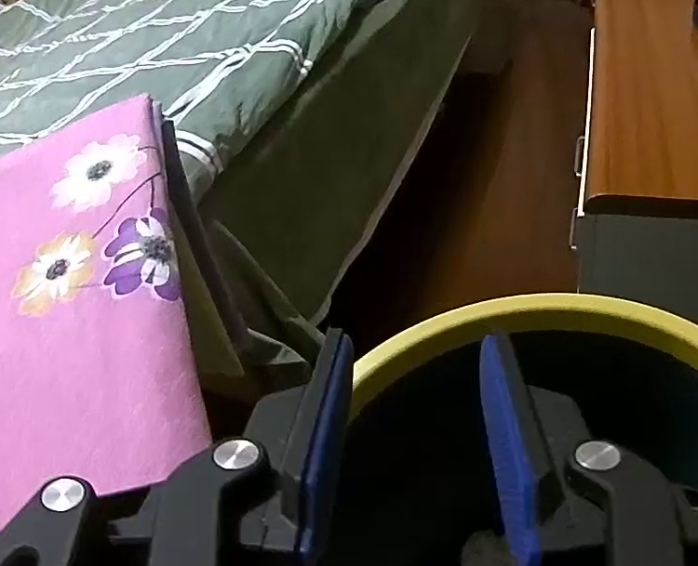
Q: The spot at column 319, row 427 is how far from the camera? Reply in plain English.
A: The spot at column 319, row 427 appears at a camera distance of 94 mm.
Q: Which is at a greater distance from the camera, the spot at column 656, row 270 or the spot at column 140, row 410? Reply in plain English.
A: Seen from the camera, of the spot at column 656, row 270 and the spot at column 140, row 410 the further one is the spot at column 656, row 270.
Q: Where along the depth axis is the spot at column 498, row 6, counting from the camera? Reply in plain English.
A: In camera coordinates, the spot at column 498, row 6 has a depth of 2038 mm.
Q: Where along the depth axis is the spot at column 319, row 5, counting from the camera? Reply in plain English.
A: Relative to the camera, the spot at column 319, row 5 sits at a depth of 1041 mm.
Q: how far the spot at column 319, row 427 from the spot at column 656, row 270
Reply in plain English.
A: The spot at column 319, row 427 and the spot at column 656, row 270 are 544 mm apart.
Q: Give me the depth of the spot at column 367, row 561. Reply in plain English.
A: Along the camera's viewing axis, the spot at column 367, row 561 is 281 mm out.
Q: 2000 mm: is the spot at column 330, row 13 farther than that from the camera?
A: nope
